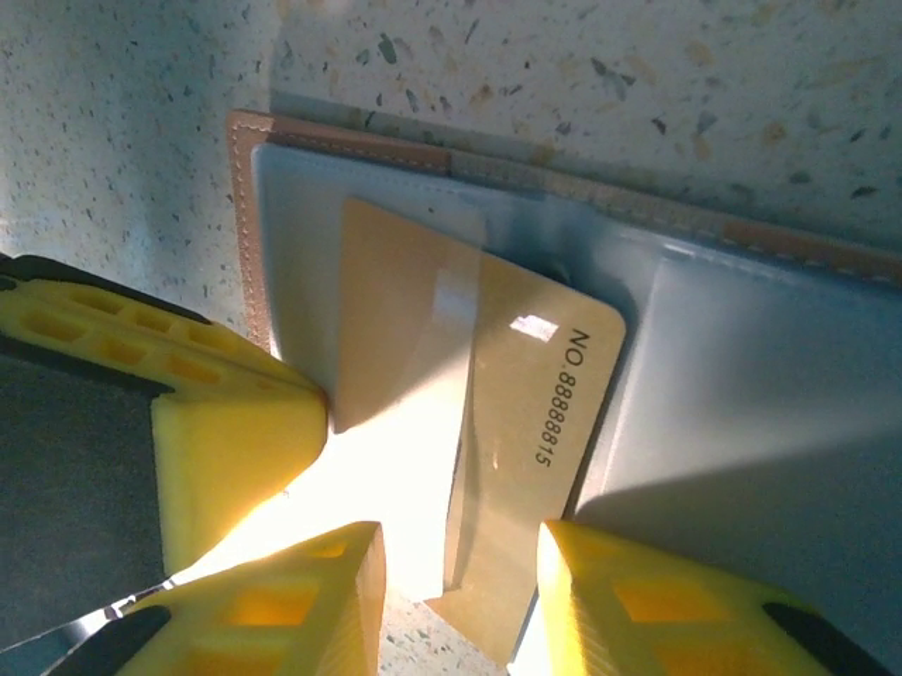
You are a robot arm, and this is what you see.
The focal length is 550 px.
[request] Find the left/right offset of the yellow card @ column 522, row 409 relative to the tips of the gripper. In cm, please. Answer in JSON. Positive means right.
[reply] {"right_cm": 1.0}
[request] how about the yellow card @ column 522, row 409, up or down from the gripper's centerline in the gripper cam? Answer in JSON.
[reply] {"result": "up"}
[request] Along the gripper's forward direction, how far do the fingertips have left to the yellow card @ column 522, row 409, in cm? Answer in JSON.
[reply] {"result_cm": 0.9}
